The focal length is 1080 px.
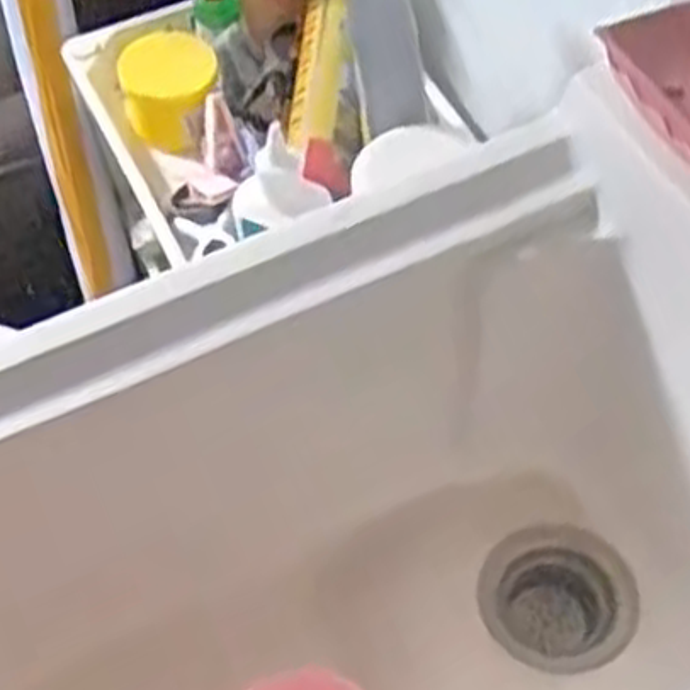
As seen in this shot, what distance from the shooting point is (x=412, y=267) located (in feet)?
2.100

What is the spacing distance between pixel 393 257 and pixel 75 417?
0.665 feet

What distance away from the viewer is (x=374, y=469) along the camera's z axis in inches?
30.63

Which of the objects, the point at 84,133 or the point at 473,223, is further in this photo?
the point at 84,133

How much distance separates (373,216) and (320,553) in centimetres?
29.4

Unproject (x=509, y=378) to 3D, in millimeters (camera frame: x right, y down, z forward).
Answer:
(114, 23, 748)

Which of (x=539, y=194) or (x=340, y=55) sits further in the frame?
(x=340, y=55)

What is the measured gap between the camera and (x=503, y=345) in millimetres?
724

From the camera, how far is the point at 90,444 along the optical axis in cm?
64.3

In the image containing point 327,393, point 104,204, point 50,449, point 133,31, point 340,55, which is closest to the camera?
point 50,449

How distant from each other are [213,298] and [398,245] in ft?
0.371

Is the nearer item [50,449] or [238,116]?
[50,449]

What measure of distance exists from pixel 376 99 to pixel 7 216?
1.523 ft

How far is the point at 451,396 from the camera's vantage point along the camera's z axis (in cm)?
75.2

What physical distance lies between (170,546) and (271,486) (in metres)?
0.083

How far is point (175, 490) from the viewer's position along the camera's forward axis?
72.1cm

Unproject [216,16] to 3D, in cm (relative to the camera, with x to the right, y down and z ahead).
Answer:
(-12.0, -30.7, 104.0)

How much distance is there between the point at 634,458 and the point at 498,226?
0.687ft

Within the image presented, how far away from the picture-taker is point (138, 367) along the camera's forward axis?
0.612 metres

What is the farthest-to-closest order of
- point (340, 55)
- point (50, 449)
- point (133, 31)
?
point (133, 31) > point (340, 55) > point (50, 449)

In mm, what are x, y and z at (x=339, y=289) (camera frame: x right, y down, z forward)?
(-3, -32, 633)

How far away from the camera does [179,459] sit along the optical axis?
0.697 metres

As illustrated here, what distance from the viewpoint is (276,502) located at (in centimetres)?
76.7
